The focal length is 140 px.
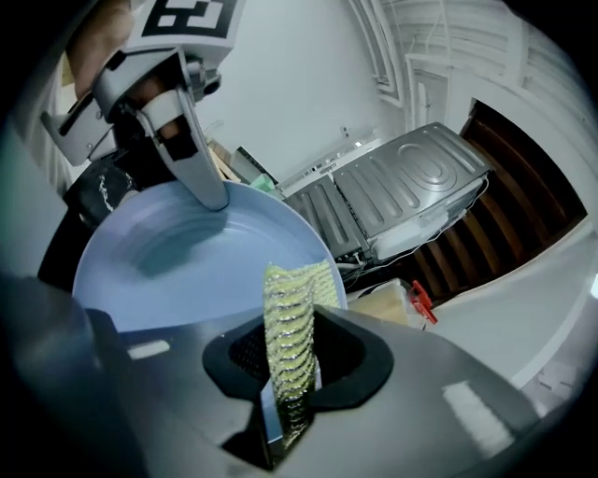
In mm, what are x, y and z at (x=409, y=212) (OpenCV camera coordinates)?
(459, -98, 514)

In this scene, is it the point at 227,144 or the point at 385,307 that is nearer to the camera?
the point at 385,307

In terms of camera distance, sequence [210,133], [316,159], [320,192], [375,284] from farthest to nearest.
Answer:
1. [316,159]
2. [210,133]
3. [375,284]
4. [320,192]

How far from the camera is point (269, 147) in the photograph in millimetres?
1943

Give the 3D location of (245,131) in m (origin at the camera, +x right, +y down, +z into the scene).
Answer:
(-0.806, -1.476, 1.651)

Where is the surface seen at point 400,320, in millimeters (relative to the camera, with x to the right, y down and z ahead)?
(196, 171, 223)

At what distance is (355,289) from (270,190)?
1372 mm

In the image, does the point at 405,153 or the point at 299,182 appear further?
the point at 299,182

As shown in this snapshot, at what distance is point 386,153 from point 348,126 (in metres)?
1.76

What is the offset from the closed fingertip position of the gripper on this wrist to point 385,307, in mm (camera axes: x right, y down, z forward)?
(188, 105, 155)

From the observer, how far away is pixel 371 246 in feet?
2.02

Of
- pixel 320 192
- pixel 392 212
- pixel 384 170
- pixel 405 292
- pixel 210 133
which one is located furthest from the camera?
pixel 210 133

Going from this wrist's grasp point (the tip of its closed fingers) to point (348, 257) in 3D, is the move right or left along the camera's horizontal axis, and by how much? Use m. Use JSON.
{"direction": "right", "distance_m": 0.215}

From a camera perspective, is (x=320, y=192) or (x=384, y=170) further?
(x=320, y=192)

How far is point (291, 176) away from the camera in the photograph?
2478mm

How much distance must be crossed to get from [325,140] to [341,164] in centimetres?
51.4

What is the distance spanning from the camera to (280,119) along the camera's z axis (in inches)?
63.76

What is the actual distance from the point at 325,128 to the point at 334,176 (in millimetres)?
1688

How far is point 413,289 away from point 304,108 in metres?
2.28

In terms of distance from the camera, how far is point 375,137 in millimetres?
2023

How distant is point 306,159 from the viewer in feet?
7.39

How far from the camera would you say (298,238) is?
0.15 metres

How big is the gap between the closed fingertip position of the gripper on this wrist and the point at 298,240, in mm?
66

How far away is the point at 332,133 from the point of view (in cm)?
193.3

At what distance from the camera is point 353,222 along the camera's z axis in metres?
0.63

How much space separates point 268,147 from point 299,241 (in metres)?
2.31

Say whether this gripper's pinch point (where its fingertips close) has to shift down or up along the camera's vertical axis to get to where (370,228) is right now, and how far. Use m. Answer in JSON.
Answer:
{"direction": "up", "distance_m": 0.084}
